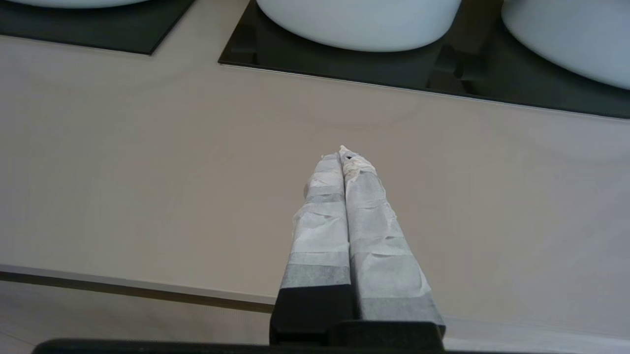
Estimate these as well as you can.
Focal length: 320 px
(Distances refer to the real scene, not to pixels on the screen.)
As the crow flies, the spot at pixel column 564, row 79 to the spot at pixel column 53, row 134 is 58 cm.
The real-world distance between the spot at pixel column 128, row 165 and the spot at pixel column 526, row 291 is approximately 35 cm.
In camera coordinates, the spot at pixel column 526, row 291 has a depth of 24 cm.
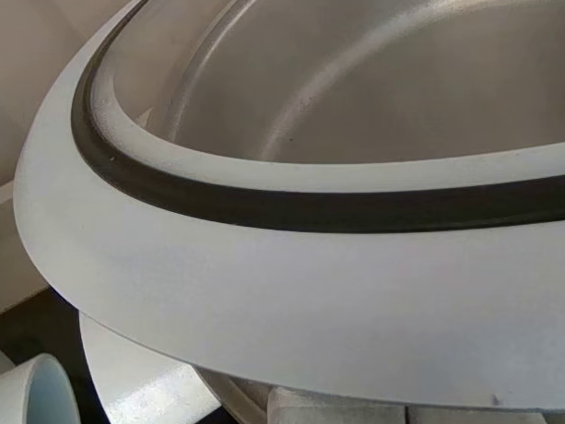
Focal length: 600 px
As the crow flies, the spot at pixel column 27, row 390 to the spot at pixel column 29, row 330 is 15 cm.
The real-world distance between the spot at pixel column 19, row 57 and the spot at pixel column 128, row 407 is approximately 27 cm.
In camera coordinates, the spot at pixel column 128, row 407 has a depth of 24 cm.
